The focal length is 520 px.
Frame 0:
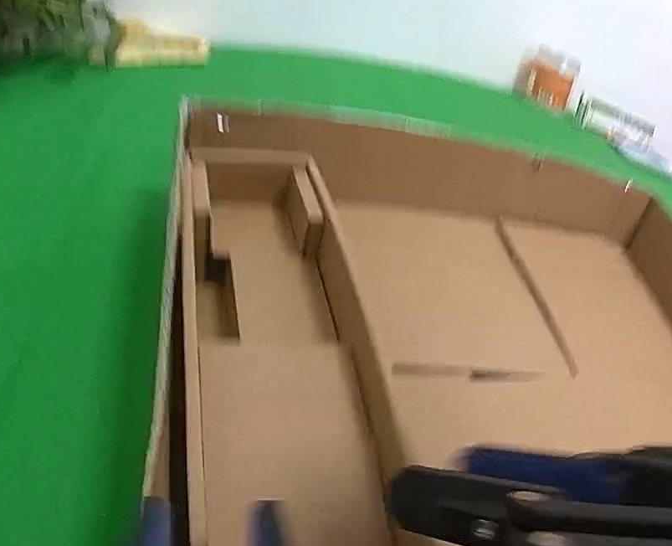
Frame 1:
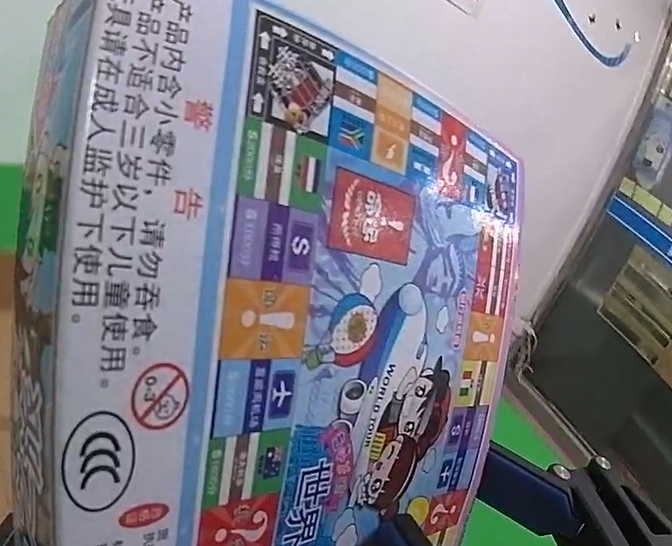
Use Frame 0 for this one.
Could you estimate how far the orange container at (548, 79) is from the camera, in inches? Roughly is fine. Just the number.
31

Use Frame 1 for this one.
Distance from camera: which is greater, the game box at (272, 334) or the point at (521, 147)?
point at (521, 147)

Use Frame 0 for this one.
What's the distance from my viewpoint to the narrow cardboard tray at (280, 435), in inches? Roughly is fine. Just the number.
9

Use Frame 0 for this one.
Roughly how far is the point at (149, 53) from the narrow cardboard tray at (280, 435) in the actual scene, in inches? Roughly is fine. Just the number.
23

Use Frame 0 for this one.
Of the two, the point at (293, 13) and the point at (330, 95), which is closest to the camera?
point at (330, 95)

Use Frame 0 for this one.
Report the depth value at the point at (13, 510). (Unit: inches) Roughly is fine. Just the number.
7

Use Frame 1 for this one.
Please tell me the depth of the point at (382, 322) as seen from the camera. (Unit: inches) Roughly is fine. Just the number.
5

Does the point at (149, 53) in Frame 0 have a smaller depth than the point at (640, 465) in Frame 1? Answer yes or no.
Yes

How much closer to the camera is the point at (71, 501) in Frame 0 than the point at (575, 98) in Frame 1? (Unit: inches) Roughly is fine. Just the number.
62

